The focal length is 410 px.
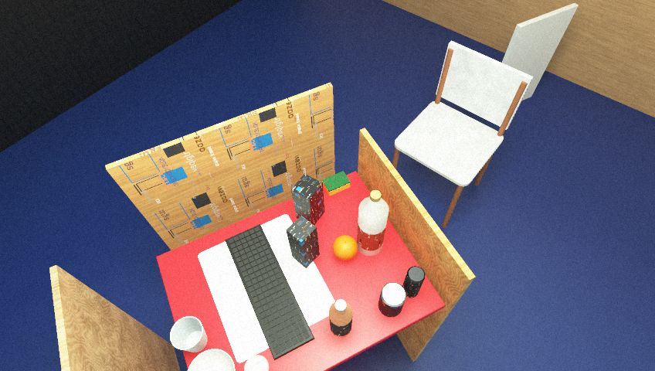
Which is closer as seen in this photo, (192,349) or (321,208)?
(192,349)

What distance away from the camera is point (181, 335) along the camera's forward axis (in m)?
1.20

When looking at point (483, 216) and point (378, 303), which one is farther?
point (483, 216)

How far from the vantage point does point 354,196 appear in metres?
1.50

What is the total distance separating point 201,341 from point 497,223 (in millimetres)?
1829

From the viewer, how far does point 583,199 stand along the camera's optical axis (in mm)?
2452

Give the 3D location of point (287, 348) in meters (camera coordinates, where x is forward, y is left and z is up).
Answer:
(1.197, 0.116, -0.474)

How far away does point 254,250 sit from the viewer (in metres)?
1.37

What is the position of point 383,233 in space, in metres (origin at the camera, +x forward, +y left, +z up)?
(1.275, -0.174, -0.150)

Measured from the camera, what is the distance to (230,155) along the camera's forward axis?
148.9 centimetres

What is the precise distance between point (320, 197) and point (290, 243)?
0.19 metres

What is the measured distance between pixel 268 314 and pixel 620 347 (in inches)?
70.87

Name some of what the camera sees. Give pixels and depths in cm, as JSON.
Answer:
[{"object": "can", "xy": [413, 280], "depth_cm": 118.0}, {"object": "bottle", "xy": [341, 318], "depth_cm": 109.8}, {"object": "sponge", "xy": [336, 183], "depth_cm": 149.4}, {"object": "cup", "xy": [188, 335], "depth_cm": 123.7}]

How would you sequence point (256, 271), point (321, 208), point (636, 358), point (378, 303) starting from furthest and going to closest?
1. point (636, 358)
2. point (321, 208)
3. point (256, 271)
4. point (378, 303)

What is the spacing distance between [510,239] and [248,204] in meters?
1.50

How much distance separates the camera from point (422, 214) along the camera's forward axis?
47.54 inches

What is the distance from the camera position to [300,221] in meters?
1.23

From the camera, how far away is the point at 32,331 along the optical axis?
6.931 feet
